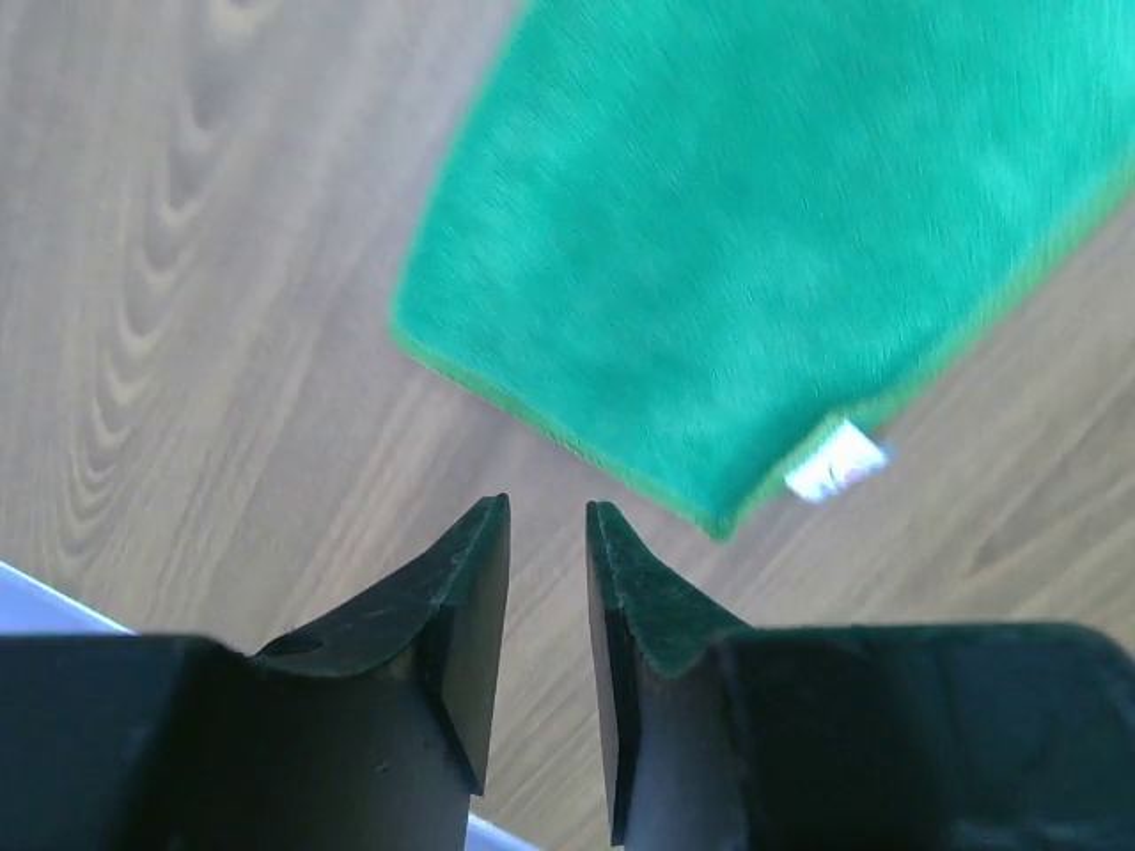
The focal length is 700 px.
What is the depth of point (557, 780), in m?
0.311
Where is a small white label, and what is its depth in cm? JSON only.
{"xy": [848, 456], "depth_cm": 21.5}
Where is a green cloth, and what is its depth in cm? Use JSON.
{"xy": [722, 222], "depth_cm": 19.0}
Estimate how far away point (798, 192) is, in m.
0.184
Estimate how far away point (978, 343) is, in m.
0.201
